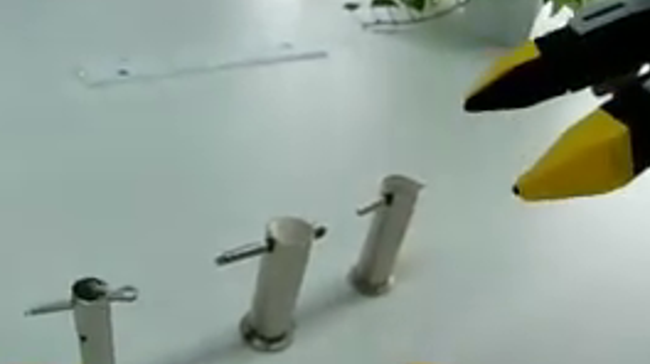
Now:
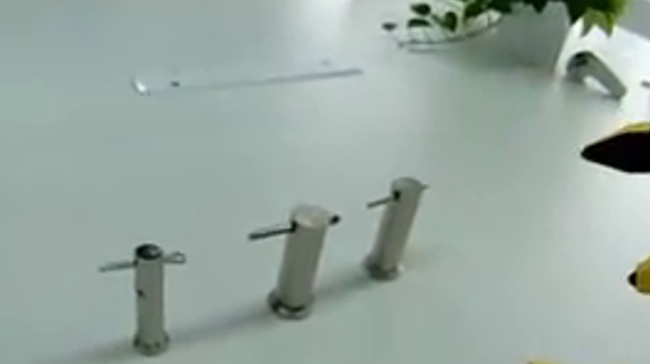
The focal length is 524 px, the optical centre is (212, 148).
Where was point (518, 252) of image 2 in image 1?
[513, 252]
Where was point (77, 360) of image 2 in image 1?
out of view
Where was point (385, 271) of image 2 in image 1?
[374, 286]
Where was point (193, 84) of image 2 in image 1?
[143, 73]
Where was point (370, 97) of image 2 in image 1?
[337, 82]
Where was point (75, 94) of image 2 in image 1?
[14, 88]
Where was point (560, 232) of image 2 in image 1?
[554, 227]
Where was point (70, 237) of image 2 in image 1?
[5, 258]
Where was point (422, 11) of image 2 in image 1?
out of view
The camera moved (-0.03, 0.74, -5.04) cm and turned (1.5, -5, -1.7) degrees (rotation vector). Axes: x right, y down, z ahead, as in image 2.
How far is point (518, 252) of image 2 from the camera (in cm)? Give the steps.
Same point in image 1: (513, 252)
Lens distortion: too large to triangulate
Depth ~ 33.8 cm
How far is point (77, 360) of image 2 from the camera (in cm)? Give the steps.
Same point in image 1: out of view, so can't triangulate
Depth ~ 24.1 cm
